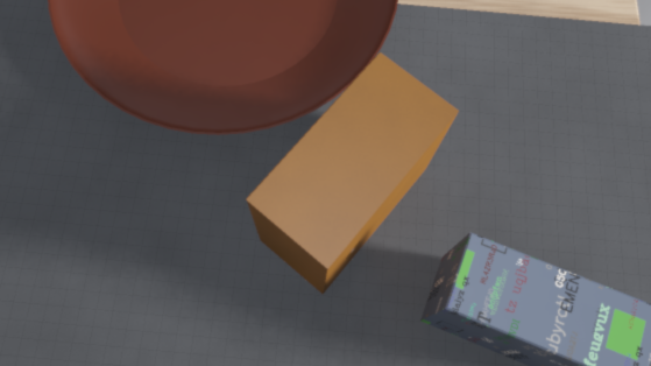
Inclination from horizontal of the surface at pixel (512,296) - 0°
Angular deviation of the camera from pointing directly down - 16°
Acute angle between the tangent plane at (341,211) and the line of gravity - 90°
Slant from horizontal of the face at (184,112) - 23°
